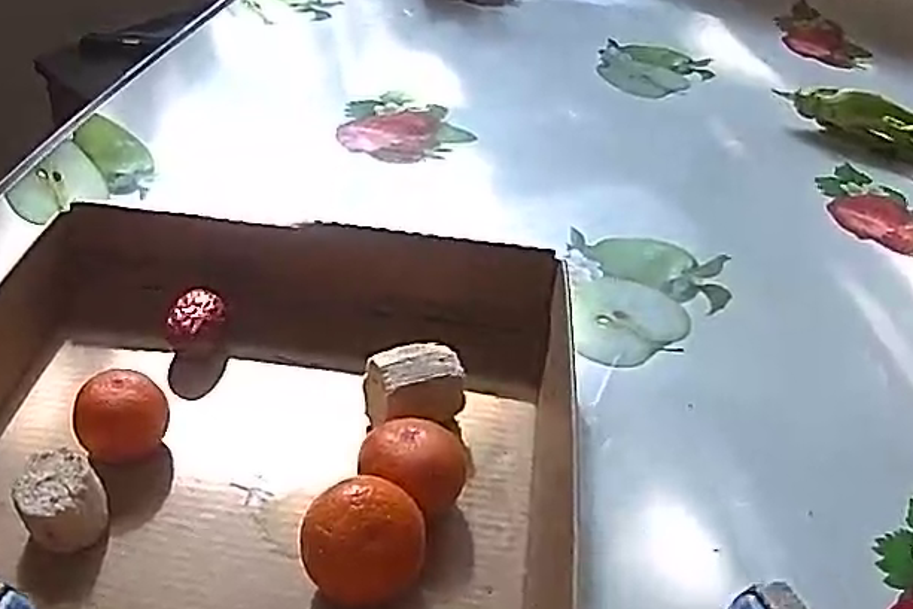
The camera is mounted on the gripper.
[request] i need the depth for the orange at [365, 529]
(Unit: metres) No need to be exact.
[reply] 0.24m, roughly.
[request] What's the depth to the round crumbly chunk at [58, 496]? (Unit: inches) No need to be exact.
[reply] Depth: 10in.
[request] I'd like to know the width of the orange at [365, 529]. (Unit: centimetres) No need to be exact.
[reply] Approximately 3cm.
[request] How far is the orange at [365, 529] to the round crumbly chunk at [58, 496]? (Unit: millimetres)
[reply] About 94mm.
